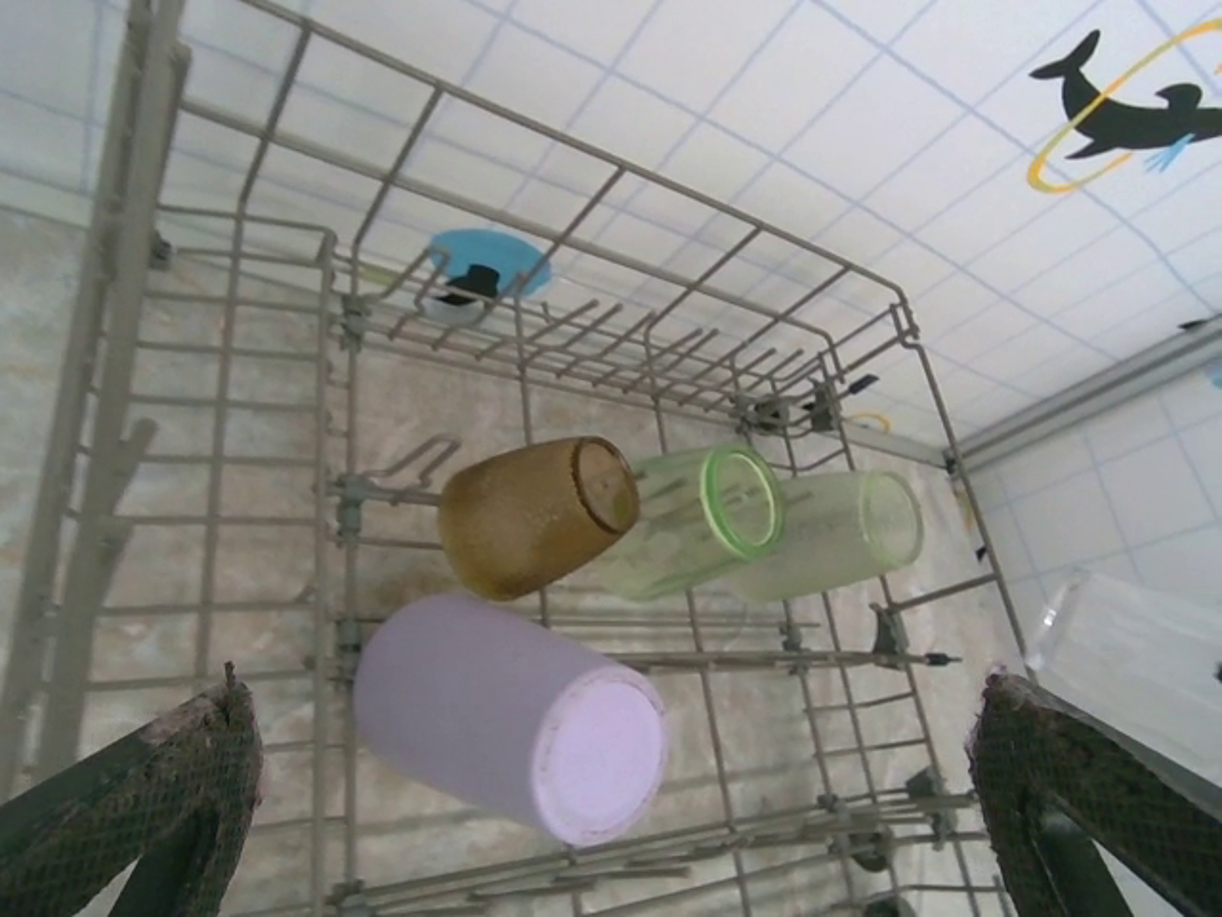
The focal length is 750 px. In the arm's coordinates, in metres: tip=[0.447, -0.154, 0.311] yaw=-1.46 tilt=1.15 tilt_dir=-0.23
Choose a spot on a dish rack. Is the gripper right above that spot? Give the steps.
Dish rack: at (235, 335)
Going straight down, the gripper lands at: (192, 861)
Gap right in the picture ≈ -0.046 m (as if seen from straight overhead; perspective puts the point's pixel right of the landing spot)
Gap up in the picture ≈ 0.258 m
Picture right, in the arm's axes = (cos(yaw), sin(yaw)) = (cos(-1.46), sin(-1.46)) = (0.111, -0.994)
Picture up, in the arm's axes = (-sin(yaw), cos(yaw)) = (0.994, 0.111)
Move = gap right · picture right + gap up · picture up = -0.046 · (0.111, -0.994) + 0.258 · (0.994, 0.111) = (0.251, 0.074) m
Goal = tip + move = (0.447, -0.154) + (0.251, 0.074) = (0.698, -0.080) m
Distance to move = √(0.251² + 0.074²) = 0.262 m
Lined up (within 0.02 m)? 0.262 ≥ 0.02, so no
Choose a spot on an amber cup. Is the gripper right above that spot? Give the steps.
Amber cup: at (527, 514)
Going straight down, the gripper lands at: (192, 861)
Gap right in the picture ≈ 0.085 m
Gap up in the picture ≈ 0.135 m
Picture right, in the arm's axes = (cos(yaw), sin(yaw)) = (cos(-1.46), sin(-1.46)) = (0.111, -0.994)
Picture up, in the arm's axes = (-sin(yaw), cos(yaw)) = (0.994, 0.111)
Move = gap right · picture right + gap up · picture up = 0.085 · (0.111, -0.994) + 0.135 · (0.994, 0.111) = (0.144, -0.070) m
Goal = tip + move = (0.447, -0.154) + (0.144, -0.070) = (0.591, -0.224) m
Distance to move = √(0.144² + (-0.070)²) = 0.160 m
Lined up (within 0.02 m)? 0.160 ≥ 0.02, so no
